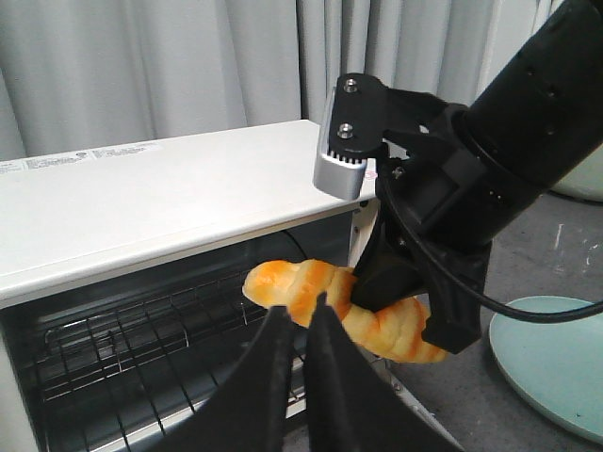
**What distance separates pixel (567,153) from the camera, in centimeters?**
19.6 cm

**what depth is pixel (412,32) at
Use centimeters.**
80.5 cm

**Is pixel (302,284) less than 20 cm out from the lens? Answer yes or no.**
No

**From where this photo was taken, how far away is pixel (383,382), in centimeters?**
8.0 cm

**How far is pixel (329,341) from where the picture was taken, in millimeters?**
92 mm

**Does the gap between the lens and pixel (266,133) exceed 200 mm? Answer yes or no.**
Yes

